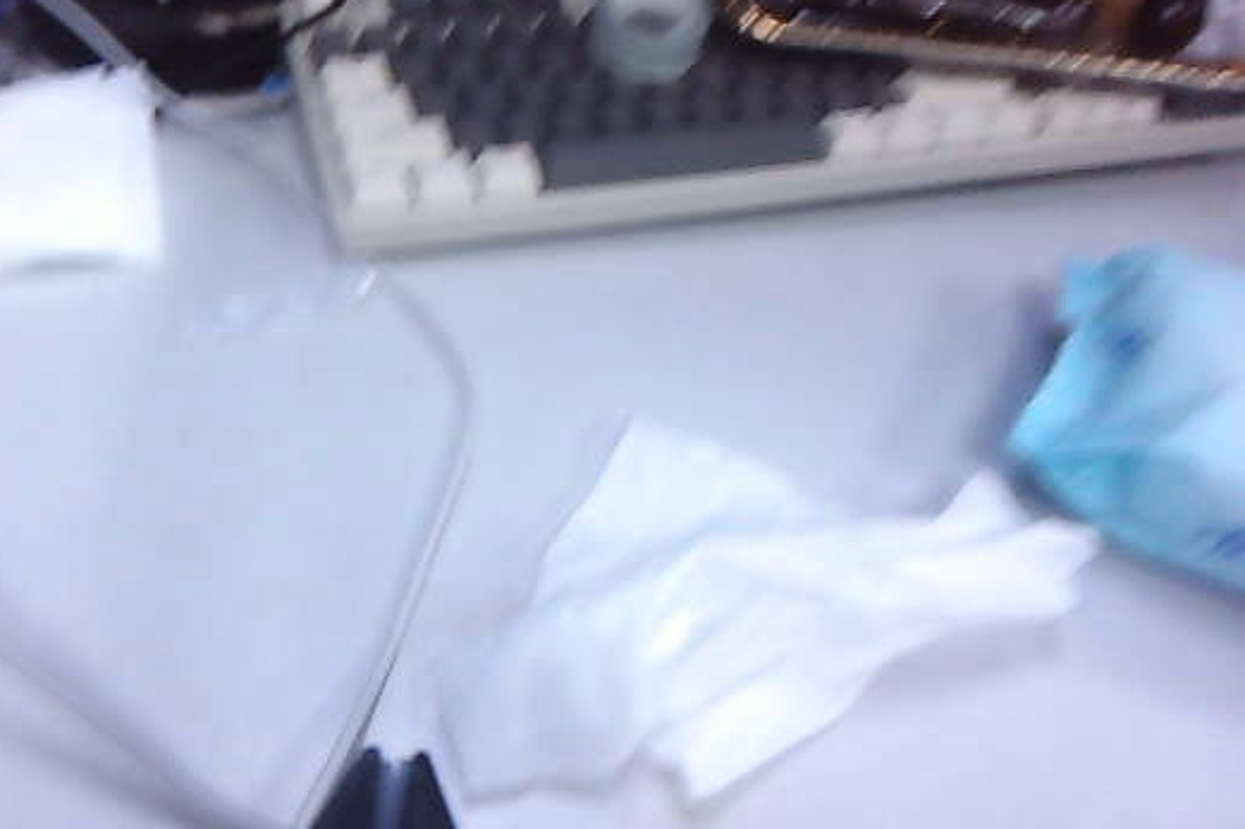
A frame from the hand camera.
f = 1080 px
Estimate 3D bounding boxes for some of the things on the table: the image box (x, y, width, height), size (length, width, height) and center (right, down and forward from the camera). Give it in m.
1. crumpled white tissue: [440, 423, 657, 377], [0.174, 0.103, 0.038], [0.029, 0.031, 0.302] m

